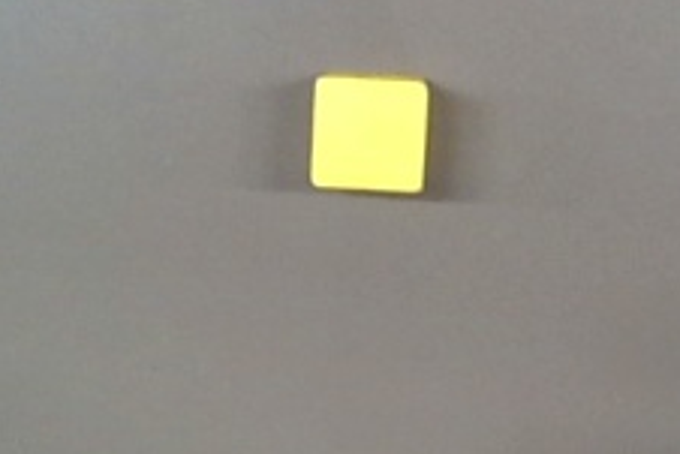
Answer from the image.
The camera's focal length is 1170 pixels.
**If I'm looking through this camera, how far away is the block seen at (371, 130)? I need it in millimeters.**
514 millimeters

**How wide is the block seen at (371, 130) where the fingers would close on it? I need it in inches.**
2.0 inches

